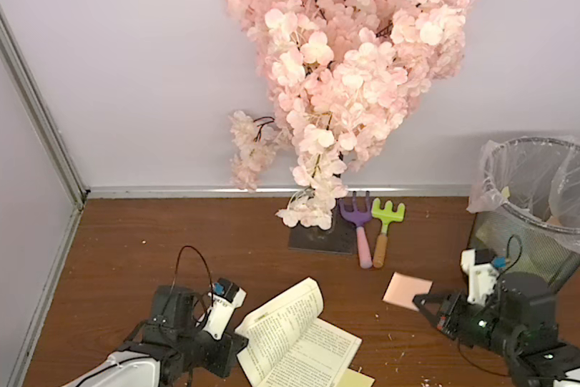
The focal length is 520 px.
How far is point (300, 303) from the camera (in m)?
0.935
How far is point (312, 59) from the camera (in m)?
0.674
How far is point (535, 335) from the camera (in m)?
0.655
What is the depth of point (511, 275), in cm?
68.8
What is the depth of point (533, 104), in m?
1.082
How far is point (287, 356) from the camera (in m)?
0.956
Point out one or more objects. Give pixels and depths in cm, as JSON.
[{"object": "purple fork pink handle", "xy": [357, 216], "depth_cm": 118.4}, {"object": "pink cherry blossom tree", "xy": [334, 59], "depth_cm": 67.4}, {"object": "clear plastic bin liner", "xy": [566, 190], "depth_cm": 95.7}, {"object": "green rake wooden handle", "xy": [386, 214], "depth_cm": 117.8}]
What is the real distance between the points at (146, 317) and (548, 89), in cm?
88.7
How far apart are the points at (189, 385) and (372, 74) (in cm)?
54.0
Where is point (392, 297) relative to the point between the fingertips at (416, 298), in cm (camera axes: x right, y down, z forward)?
-3.2, 0.3, 3.4
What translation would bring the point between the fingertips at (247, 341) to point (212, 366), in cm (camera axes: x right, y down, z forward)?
-4.8, 2.3, -8.8
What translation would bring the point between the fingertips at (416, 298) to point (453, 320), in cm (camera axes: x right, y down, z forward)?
3.0, 1.9, -9.9
